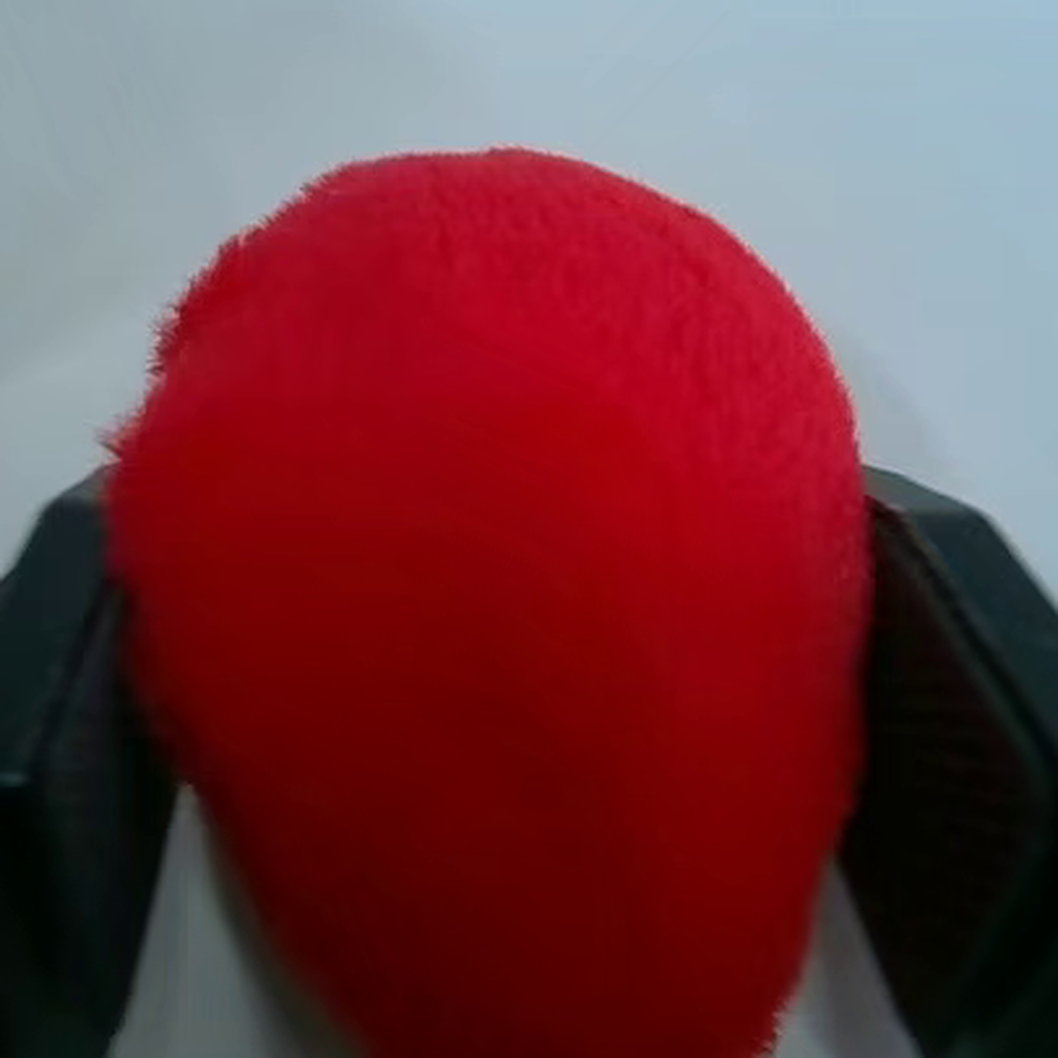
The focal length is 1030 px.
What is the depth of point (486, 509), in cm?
6.1
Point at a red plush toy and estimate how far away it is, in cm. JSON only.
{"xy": [488, 525], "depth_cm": 6.0}
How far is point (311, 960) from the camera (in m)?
0.069
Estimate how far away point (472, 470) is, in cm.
6.1
